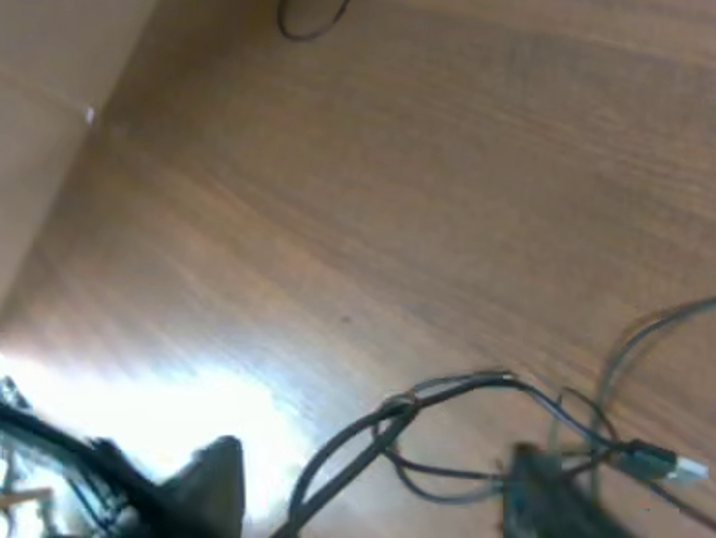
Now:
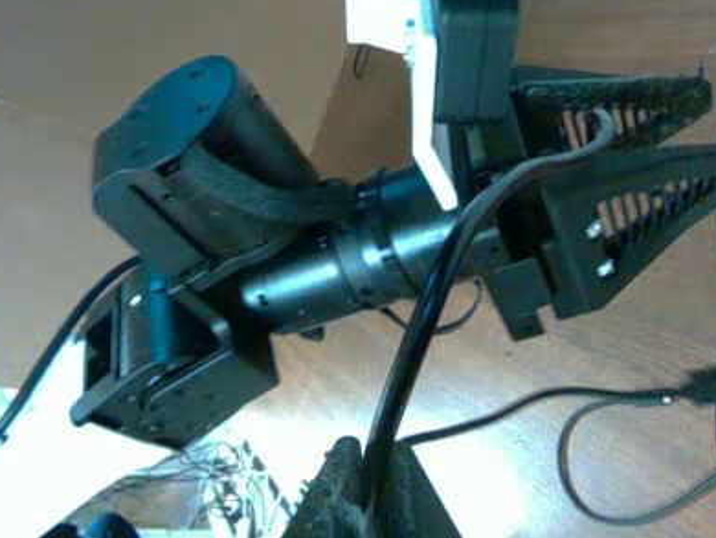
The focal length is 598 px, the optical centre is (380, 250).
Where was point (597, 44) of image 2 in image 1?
[477, 5]
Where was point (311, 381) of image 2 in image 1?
[105, 325]
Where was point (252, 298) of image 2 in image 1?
moved
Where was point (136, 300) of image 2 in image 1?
moved
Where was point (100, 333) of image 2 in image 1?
moved
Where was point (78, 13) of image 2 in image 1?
out of view
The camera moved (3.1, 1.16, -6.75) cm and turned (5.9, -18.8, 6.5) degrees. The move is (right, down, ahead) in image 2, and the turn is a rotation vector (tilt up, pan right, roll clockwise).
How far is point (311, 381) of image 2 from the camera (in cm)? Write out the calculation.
Match in image 1: (105, 325)
Lens distortion: small
Without the rotation = (105, 325) rotated by (-5.9, 18.8, -6.5) degrees = (328, 398)
Shift in x = 328 - 311 = 17 px
Pixels from centre = 328 - 380 = -52 px
Depth = (focal length · move right - pixels from centre · move ahead) / shift = (598 · 3.1 - (-52) · (-6.75)) / 17 = (1853.8 - 351) / 17 = 1502.8 / 17 = 88.4 cm
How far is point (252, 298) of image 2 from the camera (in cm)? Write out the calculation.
Match in image 1: it moved, so can't triangulate
Depth ≈ 24.7 cm
